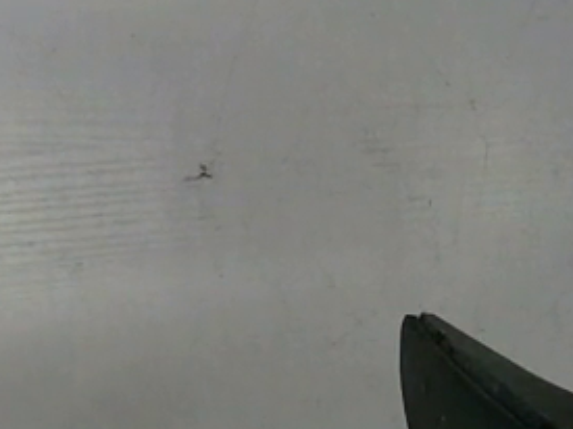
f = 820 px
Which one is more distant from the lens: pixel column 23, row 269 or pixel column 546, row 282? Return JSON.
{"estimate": "pixel column 546, row 282"}
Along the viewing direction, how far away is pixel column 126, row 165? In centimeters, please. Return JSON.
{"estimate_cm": 34.7}
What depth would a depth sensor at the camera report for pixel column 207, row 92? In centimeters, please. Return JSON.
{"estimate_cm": 36.2}
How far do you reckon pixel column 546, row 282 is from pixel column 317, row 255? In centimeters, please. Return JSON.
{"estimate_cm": 11.9}
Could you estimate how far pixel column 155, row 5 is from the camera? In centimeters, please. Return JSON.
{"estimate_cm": 35.7}
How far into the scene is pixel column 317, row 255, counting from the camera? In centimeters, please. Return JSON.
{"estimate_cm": 37.2}
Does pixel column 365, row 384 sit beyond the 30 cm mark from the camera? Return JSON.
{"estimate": true}
